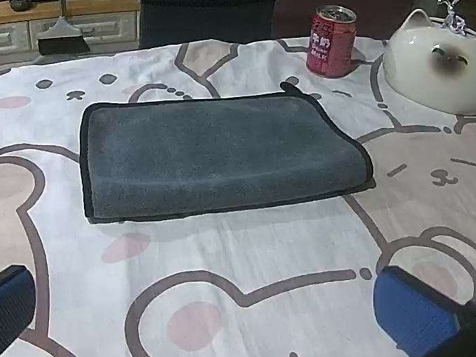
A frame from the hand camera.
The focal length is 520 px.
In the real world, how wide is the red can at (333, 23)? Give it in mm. 62
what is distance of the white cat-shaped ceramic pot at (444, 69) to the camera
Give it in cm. 63.4
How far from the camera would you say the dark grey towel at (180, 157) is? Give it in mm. 544
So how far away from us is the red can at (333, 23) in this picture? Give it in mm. 671
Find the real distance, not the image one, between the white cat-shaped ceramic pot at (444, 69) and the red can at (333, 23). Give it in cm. 16.5
